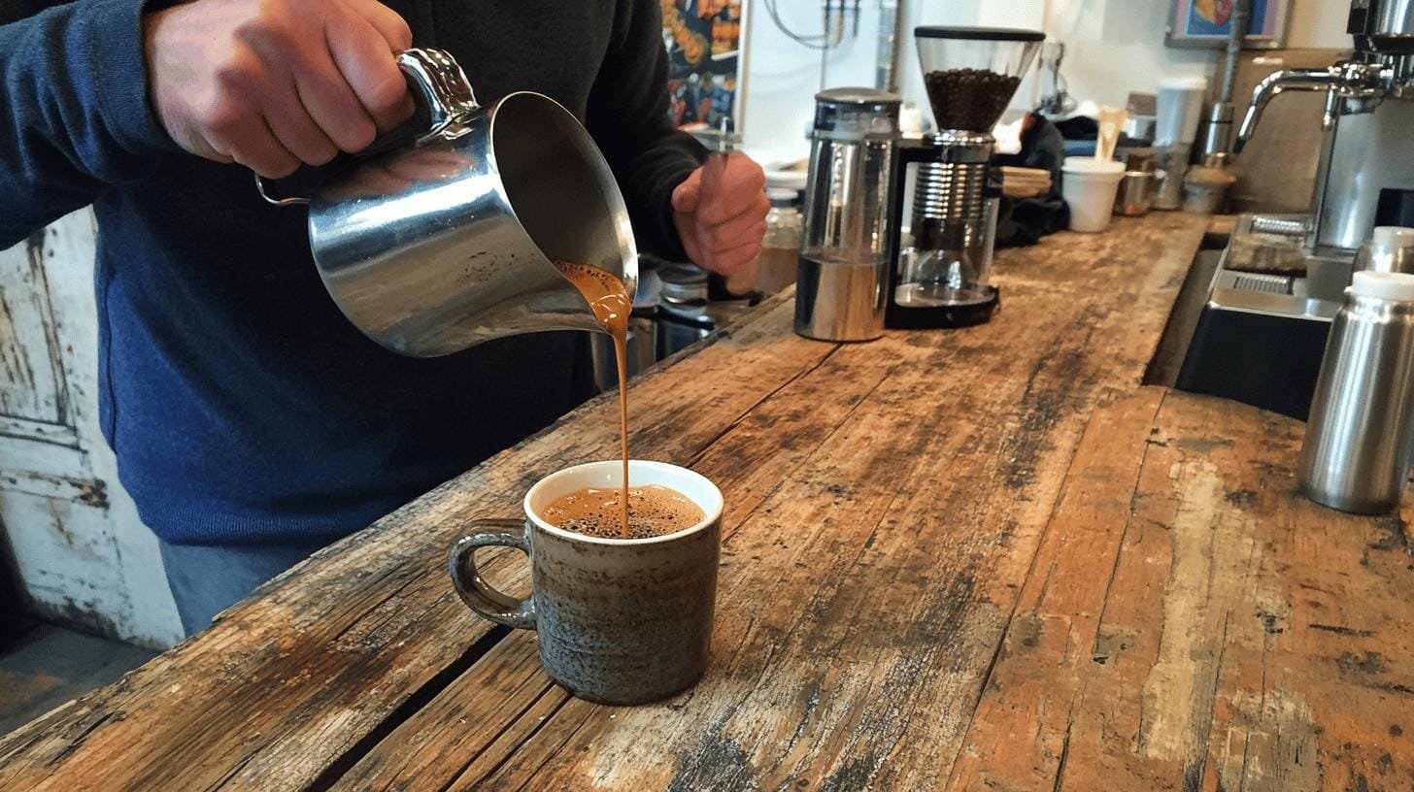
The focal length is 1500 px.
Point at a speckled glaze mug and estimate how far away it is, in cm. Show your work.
Position in the image: (605, 587)
Edge pixels: (458, 539), (710, 624)
Span in the image = √((710 − 458)² + (624 − 539)²) = 266 px
Actual span ≈ 12.3 cm
Distance from the camera = focal length × actual span / span in the image = 1500 × 12.3 / 266 = 69.4 cm
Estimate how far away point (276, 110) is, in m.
0.704
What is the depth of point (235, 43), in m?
0.691
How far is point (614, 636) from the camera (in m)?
0.690
